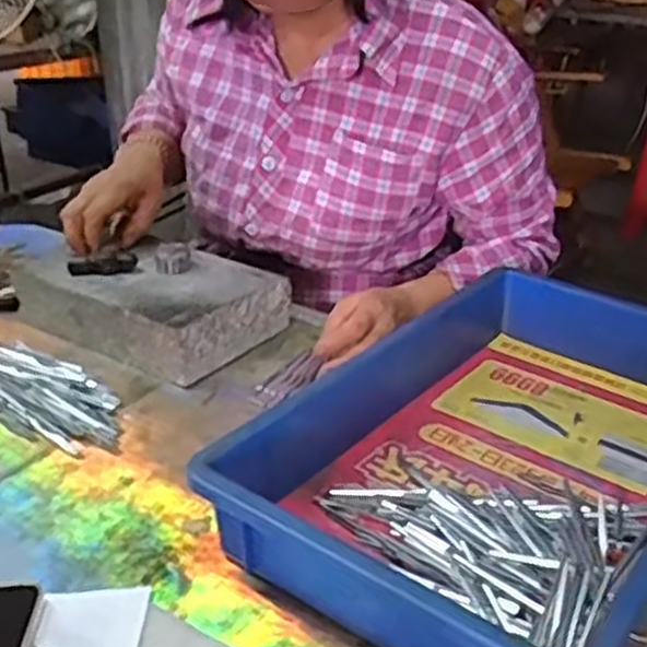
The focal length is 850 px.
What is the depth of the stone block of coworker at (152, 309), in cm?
87.7
